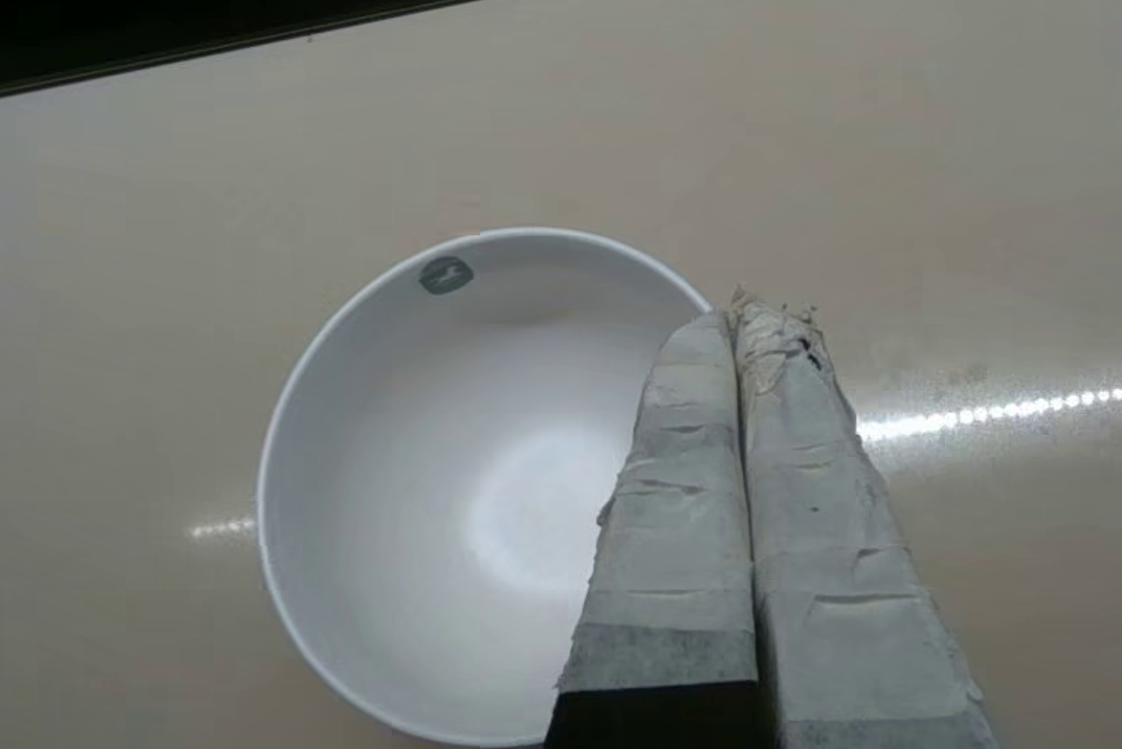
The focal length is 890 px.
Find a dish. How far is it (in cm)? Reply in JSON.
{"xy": [464, 489], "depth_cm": 24.4}
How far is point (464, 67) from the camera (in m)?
0.306
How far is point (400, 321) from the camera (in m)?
0.225
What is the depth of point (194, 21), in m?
0.331
